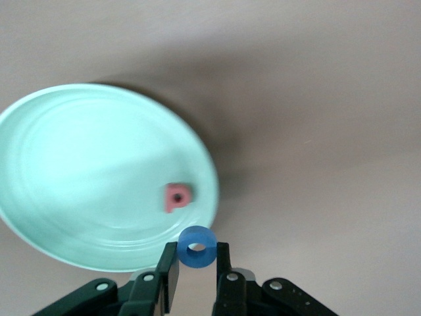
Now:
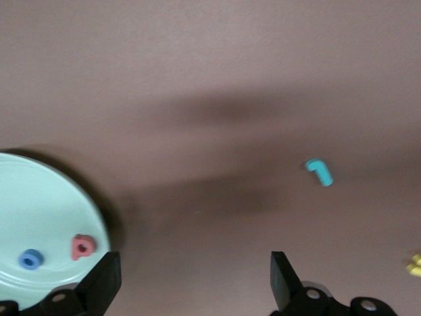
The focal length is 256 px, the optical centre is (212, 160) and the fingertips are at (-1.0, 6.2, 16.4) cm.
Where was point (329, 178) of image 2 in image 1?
out of view
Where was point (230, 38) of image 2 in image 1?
out of view
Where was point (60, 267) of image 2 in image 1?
[151, 223]
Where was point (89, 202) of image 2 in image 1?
[198, 145]
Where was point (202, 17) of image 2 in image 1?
out of view
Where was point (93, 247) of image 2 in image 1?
[191, 197]
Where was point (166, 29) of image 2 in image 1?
out of view
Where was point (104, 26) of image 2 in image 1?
out of view
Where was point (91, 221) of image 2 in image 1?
[192, 166]
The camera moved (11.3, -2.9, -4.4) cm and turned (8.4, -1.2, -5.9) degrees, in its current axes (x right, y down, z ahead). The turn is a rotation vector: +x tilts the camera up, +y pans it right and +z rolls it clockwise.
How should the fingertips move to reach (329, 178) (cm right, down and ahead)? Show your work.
Match in image 1: out of view, so can't triangulate
Estimated depth ≈ 26.3 cm
Right of the camera = (x - centre x) * depth / focal length = (329 - 212) * 26.3 / 256 = 12.0 cm
Down from the camera = (y - centre y) * depth / focal length = (178 - 160) * 26.3 / 256 = 1.8 cm
Offset = (right, down, depth) - fingertips = (12.0, 1.8, 26.3) - (-1.0, 6.2, 16.4) = (13.0, -4.4, 9.9) cm
Between the fingers? no
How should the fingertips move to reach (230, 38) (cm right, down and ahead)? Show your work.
Match in image 1: out of view, so can't triangulate
Estimated depth ≈ 22.7 cm
Right of the camera = (x - centre x) * depth / focal length = (230 - 212) * 22.7 / 256 = 1.6 cm
Down from the camera = (y - centre y) * depth / focal length = (38 - 160) * 22.7 / 256 = -10.8 cm
Offset = (right, down, depth) - fingertips = (1.6, -10.8, 22.7) - (-1.0, 6.2, 16.4) = (2.6, -17.0, 6.3) cm
Between the fingers? no
